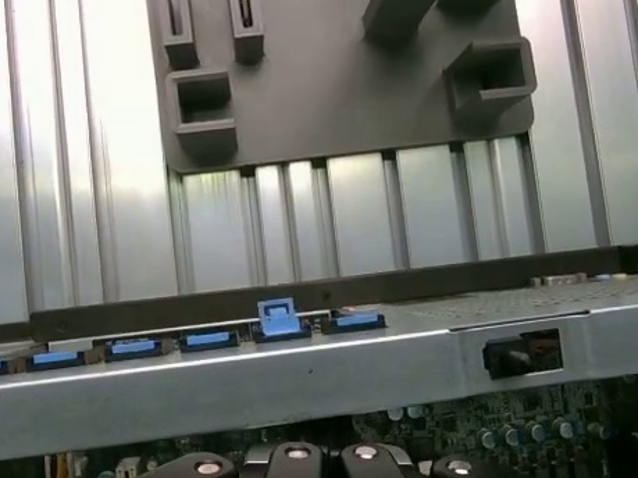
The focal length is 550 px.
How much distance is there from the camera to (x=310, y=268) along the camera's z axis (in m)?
0.30

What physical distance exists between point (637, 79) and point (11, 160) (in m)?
0.37

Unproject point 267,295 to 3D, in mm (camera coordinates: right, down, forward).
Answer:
(-27, 29, 282)

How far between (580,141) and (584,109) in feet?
0.07

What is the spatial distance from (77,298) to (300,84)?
0.17 m

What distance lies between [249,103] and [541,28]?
180mm

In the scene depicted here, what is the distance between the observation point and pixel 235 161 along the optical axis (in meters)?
0.30

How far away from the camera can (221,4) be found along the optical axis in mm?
307

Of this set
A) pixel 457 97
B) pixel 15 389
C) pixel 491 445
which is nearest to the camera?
pixel 15 389

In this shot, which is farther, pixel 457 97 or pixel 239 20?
pixel 457 97

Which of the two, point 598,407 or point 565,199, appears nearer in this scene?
point 598,407

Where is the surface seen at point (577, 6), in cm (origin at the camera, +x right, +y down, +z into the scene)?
(15.5, -14.0, 33.8)

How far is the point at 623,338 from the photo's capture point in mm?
138

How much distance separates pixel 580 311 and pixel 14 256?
27.1cm

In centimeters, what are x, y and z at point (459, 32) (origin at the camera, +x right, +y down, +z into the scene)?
(8.1, -11.9, 32.2)

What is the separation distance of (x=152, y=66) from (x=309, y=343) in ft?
0.74

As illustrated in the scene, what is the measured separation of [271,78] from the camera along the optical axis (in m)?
0.31

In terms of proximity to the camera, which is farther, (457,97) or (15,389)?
(457,97)

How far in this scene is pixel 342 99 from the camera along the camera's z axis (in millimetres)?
311

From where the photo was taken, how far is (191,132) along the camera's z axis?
0.851 feet

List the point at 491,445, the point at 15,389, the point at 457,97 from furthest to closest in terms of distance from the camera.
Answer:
the point at 457,97 → the point at 491,445 → the point at 15,389

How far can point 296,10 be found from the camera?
0.31 m

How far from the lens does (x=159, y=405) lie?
0.12 m
